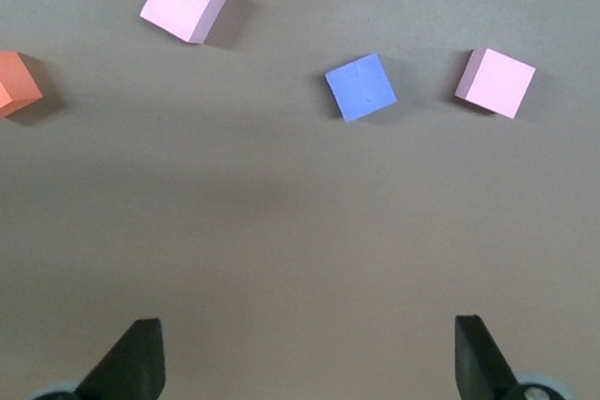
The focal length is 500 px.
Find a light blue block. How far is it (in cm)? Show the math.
Position in the image: (362, 89)
Edges: (336, 98), (387, 76)
Size in pixels = √((387 - 336)² + (98 - 76)²) = 56 px
Real size ≈ 6.0 cm
Distance = focal length × real size / size in pixels = 500 × 6.0 / 56 = 53.6 cm
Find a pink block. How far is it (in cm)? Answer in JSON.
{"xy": [182, 5], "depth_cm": 52.9}
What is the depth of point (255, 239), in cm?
63.3
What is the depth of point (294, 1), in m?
0.583
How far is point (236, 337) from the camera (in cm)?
65.5
